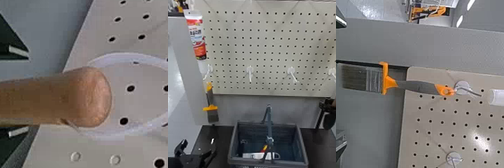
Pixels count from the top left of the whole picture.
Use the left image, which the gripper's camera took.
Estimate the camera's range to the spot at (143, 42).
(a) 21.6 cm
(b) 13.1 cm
a
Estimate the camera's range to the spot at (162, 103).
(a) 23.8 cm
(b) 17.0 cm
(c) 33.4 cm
b
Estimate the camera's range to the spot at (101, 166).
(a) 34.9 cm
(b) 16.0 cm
b
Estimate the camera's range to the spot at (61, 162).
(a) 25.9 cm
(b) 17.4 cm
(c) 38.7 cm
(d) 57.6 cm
b
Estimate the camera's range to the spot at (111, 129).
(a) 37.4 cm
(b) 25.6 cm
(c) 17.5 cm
c
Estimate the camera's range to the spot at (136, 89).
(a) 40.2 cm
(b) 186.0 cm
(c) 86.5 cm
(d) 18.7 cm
d
